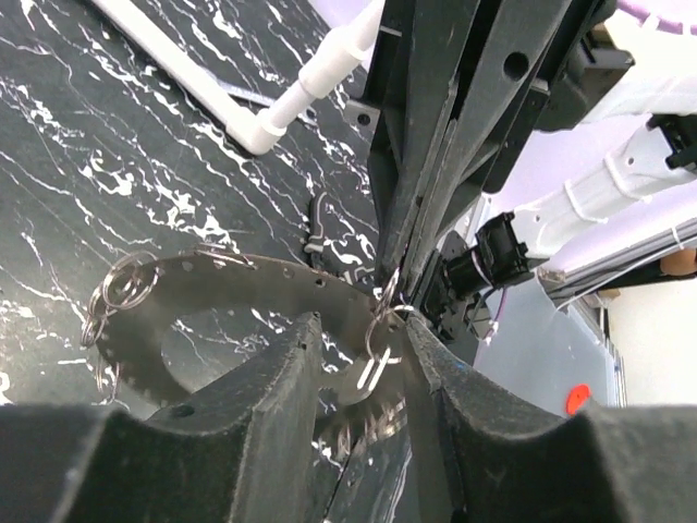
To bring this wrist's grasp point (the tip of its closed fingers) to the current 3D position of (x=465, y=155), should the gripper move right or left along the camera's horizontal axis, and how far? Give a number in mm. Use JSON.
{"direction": "right", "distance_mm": 34}

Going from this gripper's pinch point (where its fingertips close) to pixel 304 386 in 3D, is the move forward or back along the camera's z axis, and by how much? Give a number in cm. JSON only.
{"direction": "back", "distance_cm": 4.6}

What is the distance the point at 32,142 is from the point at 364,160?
41.3 centimetres

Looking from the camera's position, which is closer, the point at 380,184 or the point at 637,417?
the point at 637,417

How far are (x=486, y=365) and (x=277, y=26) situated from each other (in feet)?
1.88

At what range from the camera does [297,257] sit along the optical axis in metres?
0.51

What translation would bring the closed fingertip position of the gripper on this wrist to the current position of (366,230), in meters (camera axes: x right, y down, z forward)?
(0.021, -0.060, 0.467)

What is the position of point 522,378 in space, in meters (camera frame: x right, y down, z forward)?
(0.272, 0.183, 0.722)

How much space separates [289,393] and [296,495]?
2.7cm

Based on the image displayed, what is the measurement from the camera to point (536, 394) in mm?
728

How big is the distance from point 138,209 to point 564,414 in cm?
71.3

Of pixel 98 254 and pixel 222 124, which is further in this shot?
pixel 222 124

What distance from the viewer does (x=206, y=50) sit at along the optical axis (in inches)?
22.00

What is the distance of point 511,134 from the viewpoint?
188 millimetres

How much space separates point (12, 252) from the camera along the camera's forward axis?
0.33m

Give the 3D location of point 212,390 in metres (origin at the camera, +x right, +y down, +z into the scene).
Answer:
(-0.024, 0.023, 0.085)

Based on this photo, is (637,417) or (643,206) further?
(643,206)

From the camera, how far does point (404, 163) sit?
0.15 m

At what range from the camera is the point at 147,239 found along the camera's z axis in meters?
0.41

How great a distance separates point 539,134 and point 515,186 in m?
0.11

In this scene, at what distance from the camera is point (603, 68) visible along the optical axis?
269 mm

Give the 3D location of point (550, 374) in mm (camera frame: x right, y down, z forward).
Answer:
(346, 193, 789)

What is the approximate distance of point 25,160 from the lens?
366 mm

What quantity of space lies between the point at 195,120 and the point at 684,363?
2995 millimetres

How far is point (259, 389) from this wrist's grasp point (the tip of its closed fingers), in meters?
0.07

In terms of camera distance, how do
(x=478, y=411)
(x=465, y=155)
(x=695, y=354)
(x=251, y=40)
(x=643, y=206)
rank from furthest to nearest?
(x=695, y=354) → (x=643, y=206) → (x=251, y=40) → (x=465, y=155) → (x=478, y=411)

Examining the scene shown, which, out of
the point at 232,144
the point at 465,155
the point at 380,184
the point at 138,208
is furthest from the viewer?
the point at 232,144
